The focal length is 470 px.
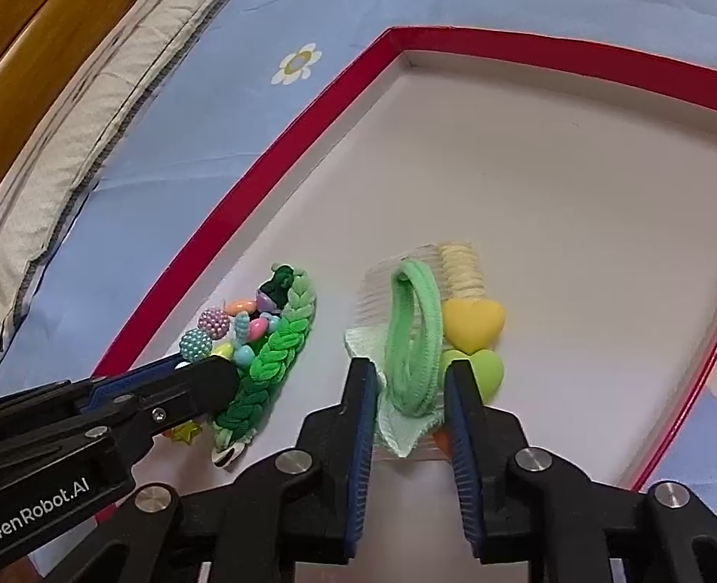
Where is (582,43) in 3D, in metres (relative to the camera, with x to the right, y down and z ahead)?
(0.091, -0.101, 0.154)

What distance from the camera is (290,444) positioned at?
0.563ft

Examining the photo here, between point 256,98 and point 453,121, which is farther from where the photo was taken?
point 256,98

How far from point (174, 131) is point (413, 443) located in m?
0.373

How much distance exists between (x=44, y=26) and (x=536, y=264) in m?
0.991

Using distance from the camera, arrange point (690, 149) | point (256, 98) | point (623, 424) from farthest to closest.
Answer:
point (256, 98) → point (690, 149) → point (623, 424)

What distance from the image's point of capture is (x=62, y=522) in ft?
0.281

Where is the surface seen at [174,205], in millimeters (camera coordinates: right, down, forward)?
(-135, -60, 316)

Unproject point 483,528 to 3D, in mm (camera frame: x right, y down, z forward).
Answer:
(20, 40, 69)

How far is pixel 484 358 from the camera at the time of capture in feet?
0.440

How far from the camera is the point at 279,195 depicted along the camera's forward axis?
9.53 inches

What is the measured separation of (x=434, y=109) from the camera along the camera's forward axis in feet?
0.716

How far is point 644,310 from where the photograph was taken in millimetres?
125

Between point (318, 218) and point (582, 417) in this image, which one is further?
point (318, 218)

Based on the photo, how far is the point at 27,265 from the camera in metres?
0.421

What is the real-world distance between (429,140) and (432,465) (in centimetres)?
14.6

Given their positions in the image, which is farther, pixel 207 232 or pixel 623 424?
pixel 207 232

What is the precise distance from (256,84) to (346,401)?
1.023 ft

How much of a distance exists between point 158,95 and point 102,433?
0.489 metres

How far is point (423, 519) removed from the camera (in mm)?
133

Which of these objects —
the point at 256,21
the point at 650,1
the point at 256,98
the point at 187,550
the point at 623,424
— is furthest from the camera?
the point at 256,21

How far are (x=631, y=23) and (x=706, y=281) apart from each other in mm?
143

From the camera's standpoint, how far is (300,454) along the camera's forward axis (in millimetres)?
84
